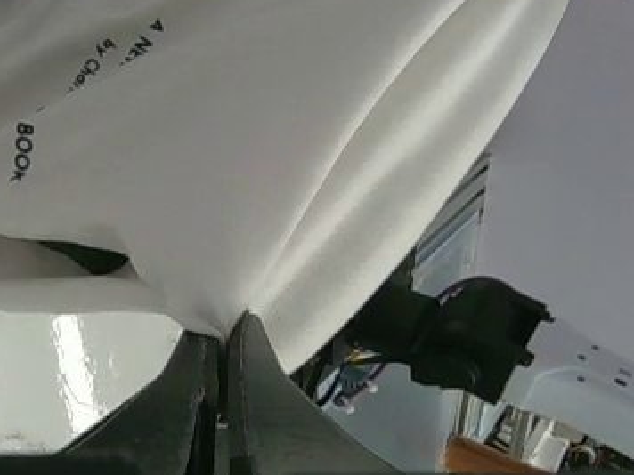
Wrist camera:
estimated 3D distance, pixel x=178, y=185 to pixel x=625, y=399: 44.7 centimeters
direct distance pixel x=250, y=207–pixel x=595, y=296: 77.9 centimeters
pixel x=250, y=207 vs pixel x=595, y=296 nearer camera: pixel x=250, y=207
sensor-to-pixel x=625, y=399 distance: 51.4 centimeters
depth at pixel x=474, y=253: 91.0 centimeters
